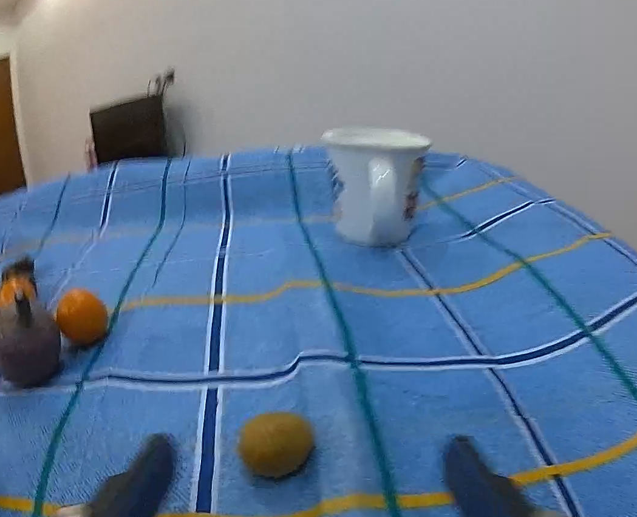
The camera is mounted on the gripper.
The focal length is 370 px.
Question: how far away is the spot at pixel (463, 408) from the camera in this shot
Measure in cm. No need to be exact. Return JSON.
Answer: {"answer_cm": 16}

Question: From this vantage point, how far off is the spot at pixel (212, 275), in cm? No need to be exact. Return JSON.
Answer: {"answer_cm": 28}

Question: Who's farther from the camera here, the spot at pixel (524, 350) or the spot at pixel (156, 268)? Return JSON.
Answer: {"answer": "spot at pixel (156, 268)"}

Question: Which one is closer up, the spot at pixel (152, 358) or the spot at pixel (435, 273)? Return JSON.
Answer: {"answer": "spot at pixel (152, 358)"}

Question: how far away is the spot at pixel (468, 87) from the camera in this shot
Measure in cm. No need to be exact. Return JSON.
Answer: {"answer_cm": 105}

Question: Roughly how far is the spot at pixel (156, 268) from the spot at pixel (212, 275) in the actual scene, in cm? No need to be exact. Return JSON.
Answer: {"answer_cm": 6}

